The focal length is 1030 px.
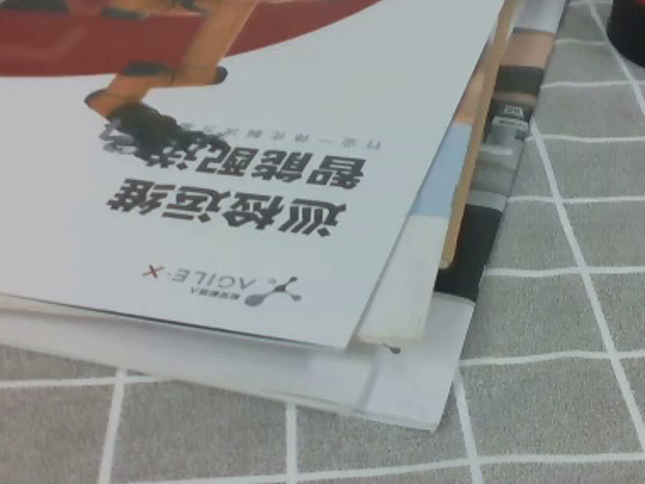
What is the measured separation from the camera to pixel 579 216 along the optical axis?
35.4cm

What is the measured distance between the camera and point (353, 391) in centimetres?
28.1

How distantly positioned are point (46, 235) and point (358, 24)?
6.88 inches

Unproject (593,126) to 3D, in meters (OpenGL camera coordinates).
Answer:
(0.106, 0.045, -0.401)

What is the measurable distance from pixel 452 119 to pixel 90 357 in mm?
153

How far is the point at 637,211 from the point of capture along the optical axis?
0.356 m

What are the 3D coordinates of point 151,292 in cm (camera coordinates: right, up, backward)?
(-4.9, -1.5, -30.1)

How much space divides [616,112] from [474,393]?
17.1 centimetres

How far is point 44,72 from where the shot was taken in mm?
417

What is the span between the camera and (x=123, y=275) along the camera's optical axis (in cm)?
30.8

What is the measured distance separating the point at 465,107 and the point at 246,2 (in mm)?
134

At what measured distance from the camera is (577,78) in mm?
433

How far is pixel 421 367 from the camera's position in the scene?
0.293 metres

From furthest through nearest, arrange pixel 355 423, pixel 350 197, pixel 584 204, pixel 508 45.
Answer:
pixel 508 45, pixel 584 204, pixel 350 197, pixel 355 423

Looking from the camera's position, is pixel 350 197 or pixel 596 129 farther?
pixel 596 129

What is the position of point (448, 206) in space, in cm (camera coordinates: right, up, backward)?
(4.0, 1.1, -32.5)

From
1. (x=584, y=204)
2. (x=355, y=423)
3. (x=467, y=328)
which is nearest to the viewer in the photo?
(x=355, y=423)

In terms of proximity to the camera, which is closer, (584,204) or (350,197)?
(350,197)

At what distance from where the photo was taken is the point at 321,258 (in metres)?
0.307

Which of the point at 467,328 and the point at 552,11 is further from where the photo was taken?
the point at 552,11

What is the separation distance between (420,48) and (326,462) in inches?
8.04

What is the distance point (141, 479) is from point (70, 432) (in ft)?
0.090

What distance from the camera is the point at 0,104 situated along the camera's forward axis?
39.7 centimetres
